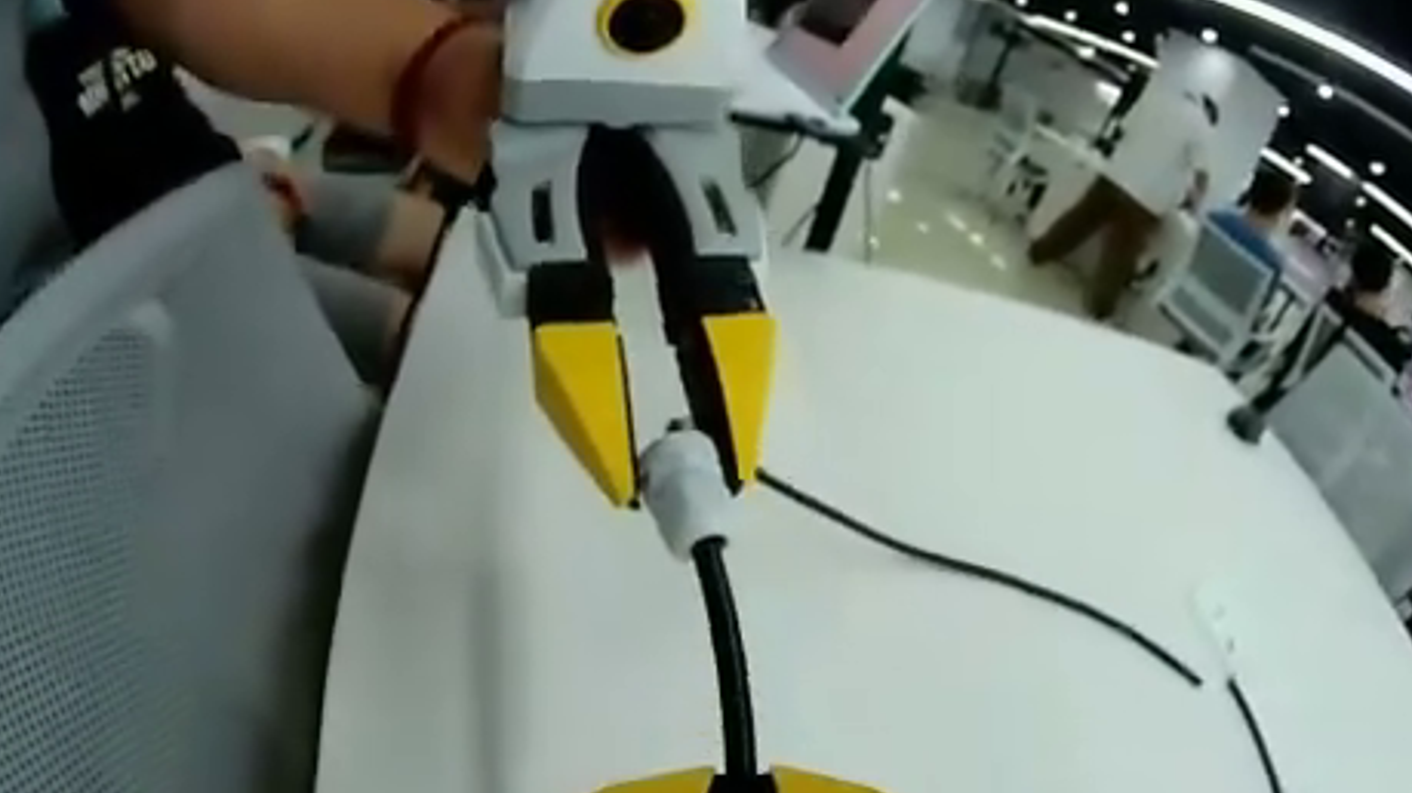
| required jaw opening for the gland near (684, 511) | 20 mm |
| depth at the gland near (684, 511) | 149 mm |
